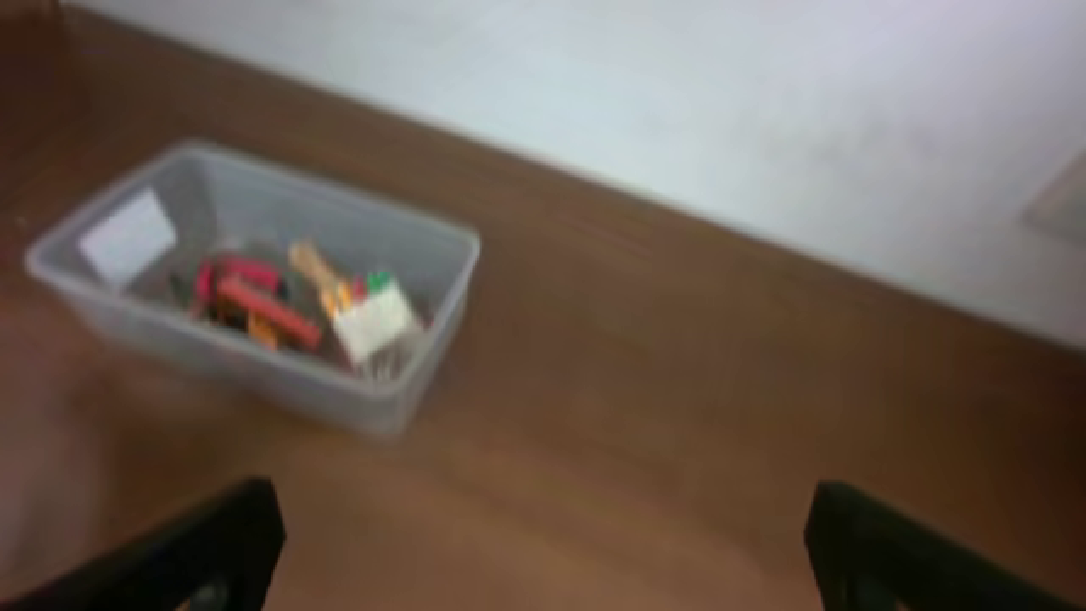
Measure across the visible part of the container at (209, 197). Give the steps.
Physical size ≈ 20.1 cm
Opposite edges: (211, 376), (287, 169)
Size in the image = √((287 - 211)² + (376 - 169)²) = 221 px
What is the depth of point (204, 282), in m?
0.532
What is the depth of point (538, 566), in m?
0.417
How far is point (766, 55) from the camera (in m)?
0.584
